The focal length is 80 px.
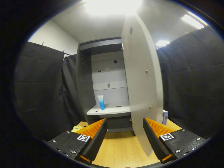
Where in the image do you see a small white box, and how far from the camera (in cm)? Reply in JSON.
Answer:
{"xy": [165, 117], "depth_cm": 42.5}

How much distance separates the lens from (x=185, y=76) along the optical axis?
60.8 centimetres

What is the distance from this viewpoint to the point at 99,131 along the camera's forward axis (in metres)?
0.10

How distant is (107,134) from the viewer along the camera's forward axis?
0.55 metres

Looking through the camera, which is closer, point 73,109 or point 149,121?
point 149,121

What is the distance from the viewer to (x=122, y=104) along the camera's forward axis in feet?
2.13

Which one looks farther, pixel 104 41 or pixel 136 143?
pixel 104 41

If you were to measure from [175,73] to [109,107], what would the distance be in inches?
38.20

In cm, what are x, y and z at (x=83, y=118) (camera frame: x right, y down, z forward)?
(-45.0, 57.4, 99.6)

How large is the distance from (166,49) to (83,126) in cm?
169.0

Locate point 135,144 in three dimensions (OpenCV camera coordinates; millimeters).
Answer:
(141, 511, 373)

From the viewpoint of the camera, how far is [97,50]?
2.075 feet

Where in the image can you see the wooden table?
(119, 149)

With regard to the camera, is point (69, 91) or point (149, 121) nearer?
point (149, 121)

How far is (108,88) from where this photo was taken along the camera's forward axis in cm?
78.1

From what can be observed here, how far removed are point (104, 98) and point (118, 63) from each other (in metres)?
0.44

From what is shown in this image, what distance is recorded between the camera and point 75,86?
1086mm

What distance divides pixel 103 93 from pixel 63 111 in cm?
76.8

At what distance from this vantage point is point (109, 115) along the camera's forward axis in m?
0.71

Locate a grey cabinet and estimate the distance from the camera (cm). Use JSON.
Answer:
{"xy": [85, 77], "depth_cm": 61.7}
